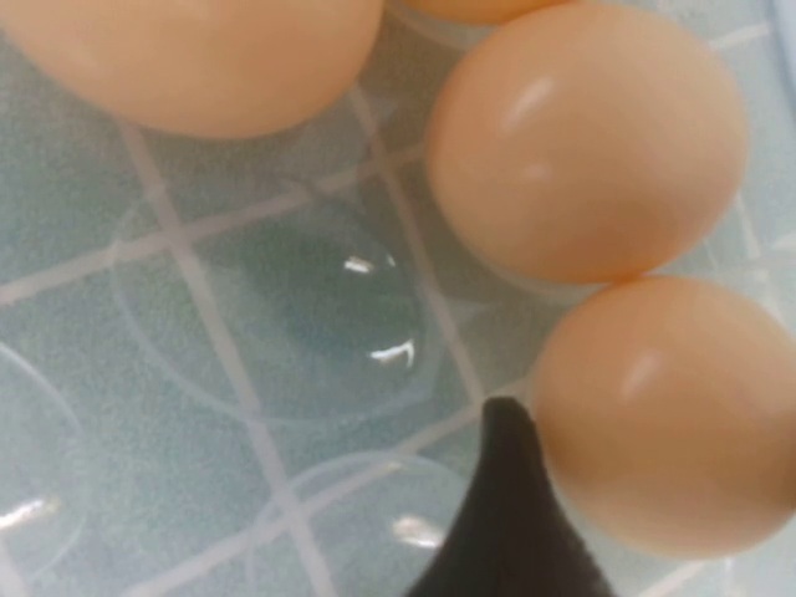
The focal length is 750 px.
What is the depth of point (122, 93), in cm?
9.3
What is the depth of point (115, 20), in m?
0.09
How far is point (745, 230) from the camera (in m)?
0.18
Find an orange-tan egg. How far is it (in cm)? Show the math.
Location: (664, 398)
Edges: (664, 277), (664, 555)
Span in pixels = 555 - 277 = 278 px
True span ~ 4.2 cm
Depth = focal length * true span / span in pixels = 750 * 4.2 / 278 = 11.3 cm
